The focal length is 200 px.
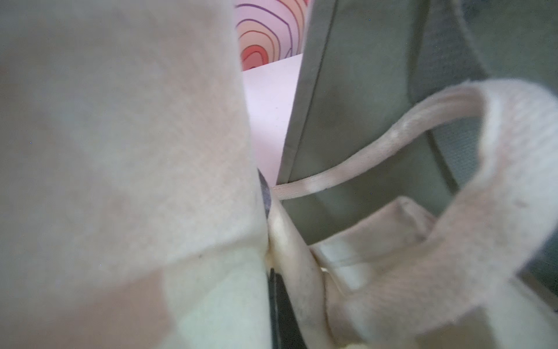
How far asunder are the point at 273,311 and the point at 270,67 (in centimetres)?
52.9

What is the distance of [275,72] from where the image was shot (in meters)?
0.49

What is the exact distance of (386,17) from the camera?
0.07m

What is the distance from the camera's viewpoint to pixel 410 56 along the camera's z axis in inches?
3.08

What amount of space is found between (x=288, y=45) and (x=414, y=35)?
57.6 cm

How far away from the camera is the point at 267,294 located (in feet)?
0.25

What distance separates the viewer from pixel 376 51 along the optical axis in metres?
0.08

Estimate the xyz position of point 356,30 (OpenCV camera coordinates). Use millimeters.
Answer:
(35, -55, 80)

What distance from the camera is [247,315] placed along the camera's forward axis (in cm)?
6.5

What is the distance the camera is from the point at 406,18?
73mm

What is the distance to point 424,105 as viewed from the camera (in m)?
0.08

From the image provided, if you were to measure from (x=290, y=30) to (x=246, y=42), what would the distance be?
13.2 centimetres

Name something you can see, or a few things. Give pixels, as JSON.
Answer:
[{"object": "canvas bag", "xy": [120, 151]}]

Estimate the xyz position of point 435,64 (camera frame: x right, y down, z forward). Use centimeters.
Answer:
(6.4, -3.9, 7.5)

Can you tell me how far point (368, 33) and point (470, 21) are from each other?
0.03m
